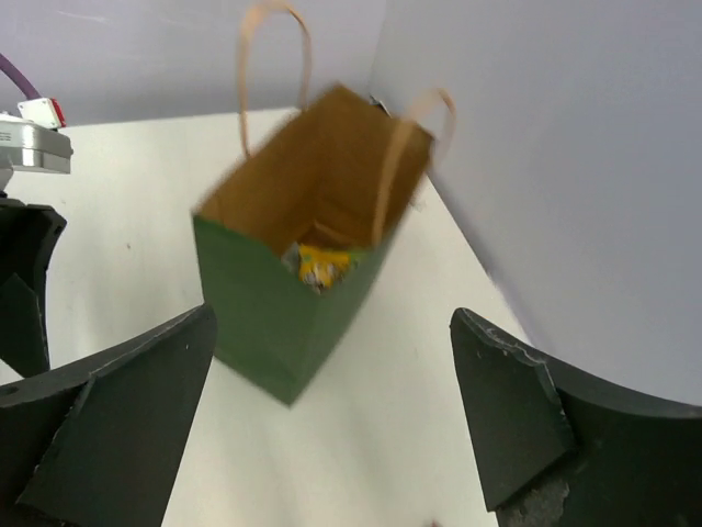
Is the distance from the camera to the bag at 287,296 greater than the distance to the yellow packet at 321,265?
no

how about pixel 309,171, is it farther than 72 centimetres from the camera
no

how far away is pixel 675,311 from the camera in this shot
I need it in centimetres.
42.8 centimetres

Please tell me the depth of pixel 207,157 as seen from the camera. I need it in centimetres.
68.8 centimetres

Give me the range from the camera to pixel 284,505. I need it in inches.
17.5 inches

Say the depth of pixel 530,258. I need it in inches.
23.7 inches

